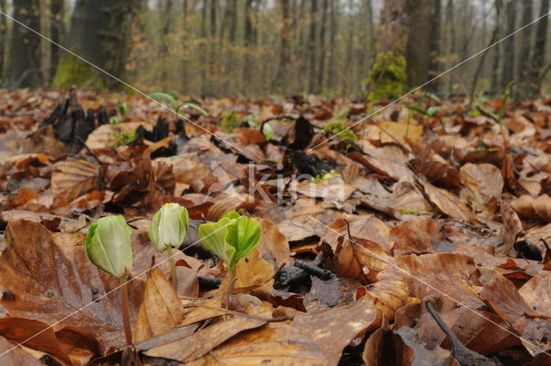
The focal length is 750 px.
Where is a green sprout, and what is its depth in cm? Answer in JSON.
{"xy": [114, 257], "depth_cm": 29.5}
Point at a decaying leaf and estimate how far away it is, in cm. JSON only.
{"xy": [157, 307], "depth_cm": 32.2}
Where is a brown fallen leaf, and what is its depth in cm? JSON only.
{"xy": [203, 339], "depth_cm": 30.1}
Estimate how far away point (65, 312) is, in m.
0.341
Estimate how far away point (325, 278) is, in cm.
40.0
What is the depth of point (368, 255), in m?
0.411
